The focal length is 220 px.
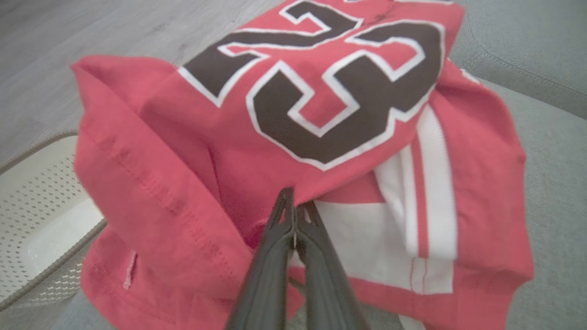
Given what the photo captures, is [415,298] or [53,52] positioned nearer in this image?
[415,298]

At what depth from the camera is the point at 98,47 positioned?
2.480ft

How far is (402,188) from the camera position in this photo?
88 mm

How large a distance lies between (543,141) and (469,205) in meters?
0.18

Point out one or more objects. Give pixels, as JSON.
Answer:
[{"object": "pale perforated laundry basket", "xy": [36, 192]}]

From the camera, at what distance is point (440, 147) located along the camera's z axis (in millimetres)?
84

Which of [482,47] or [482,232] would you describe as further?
[482,47]

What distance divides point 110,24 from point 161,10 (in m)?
0.20

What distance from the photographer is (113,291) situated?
124 millimetres

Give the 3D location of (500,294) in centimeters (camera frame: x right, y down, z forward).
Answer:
(9.7, 5.6, 10.0)

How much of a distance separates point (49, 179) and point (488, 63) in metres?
0.86

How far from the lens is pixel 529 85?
0.34 m

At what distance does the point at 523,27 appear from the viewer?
1.115 ft

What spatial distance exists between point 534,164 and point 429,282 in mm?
156

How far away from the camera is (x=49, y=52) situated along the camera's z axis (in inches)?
28.82

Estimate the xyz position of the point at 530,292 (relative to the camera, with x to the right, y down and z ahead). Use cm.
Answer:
(13.7, 6.8, 12.0)

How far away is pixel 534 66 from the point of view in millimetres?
326

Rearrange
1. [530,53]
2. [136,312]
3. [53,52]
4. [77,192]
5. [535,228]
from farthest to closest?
[53,52] > [77,192] > [530,53] > [535,228] > [136,312]
